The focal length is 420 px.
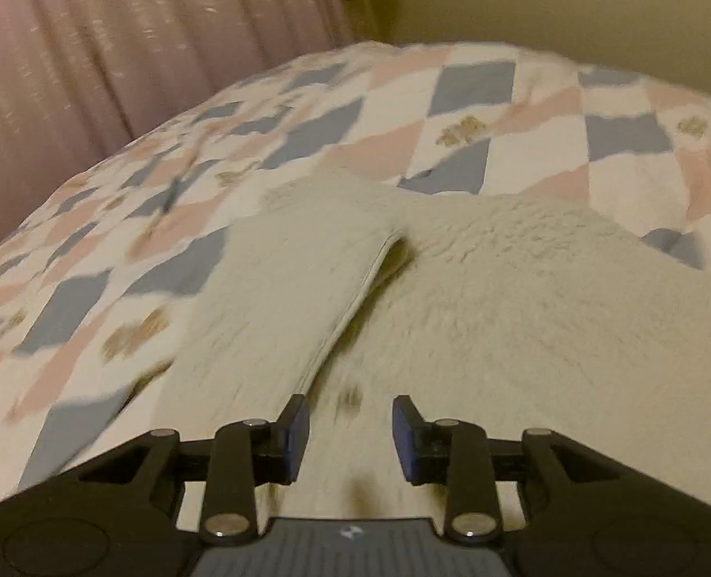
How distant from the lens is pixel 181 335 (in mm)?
353

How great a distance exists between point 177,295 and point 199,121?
74.2 centimetres

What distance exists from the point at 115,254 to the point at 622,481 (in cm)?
60.2

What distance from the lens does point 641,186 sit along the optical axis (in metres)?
0.339

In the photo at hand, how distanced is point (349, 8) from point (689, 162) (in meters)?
1.912

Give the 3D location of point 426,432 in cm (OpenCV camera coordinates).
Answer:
(1.8, 3.7, 10.3)

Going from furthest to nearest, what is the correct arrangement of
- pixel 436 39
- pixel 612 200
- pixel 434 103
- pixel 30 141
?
1. pixel 436 39
2. pixel 30 141
3. pixel 434 103
4. pixel 612 200

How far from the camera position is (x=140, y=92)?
144.2 cm

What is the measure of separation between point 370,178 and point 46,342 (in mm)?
464

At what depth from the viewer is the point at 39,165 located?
1.305m

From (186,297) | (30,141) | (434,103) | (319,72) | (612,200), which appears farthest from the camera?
(30,141)

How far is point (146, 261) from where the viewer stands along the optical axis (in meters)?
0.479

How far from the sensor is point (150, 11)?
4.242ft

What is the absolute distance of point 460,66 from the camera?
62.1 centimetres

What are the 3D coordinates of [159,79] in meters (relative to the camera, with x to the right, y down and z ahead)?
(-0.810, -0.880, 1.464)

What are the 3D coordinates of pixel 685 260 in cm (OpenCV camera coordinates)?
(27.4, -2.6, 27.0)

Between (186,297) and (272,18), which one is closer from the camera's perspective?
(186,297)

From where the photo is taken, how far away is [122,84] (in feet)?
4.517

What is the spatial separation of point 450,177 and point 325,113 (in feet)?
1.033

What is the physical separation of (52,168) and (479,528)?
73.86 inches

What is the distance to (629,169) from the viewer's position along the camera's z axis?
0.359m

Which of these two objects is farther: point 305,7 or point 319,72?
point 305,7

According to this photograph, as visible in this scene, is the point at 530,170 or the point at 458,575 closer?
the point at 458,575
